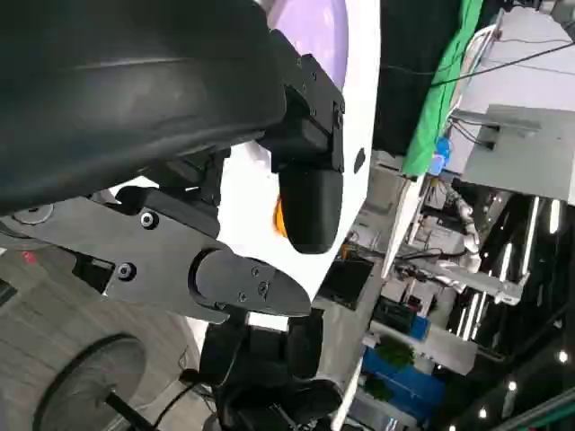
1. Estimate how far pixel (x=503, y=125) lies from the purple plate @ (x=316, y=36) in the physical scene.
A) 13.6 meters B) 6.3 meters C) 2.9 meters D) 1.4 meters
D
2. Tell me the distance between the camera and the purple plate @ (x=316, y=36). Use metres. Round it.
0.4 meters
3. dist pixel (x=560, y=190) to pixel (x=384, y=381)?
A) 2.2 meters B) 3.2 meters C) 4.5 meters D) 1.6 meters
C
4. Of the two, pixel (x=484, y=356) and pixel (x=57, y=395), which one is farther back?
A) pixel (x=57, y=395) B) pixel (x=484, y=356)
B
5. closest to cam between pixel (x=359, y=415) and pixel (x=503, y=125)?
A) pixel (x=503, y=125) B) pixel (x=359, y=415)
A
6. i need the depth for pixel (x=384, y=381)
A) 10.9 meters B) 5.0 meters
B
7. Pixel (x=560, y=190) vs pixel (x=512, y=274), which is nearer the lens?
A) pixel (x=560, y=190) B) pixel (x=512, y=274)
A
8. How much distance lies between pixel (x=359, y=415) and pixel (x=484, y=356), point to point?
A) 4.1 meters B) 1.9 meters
B
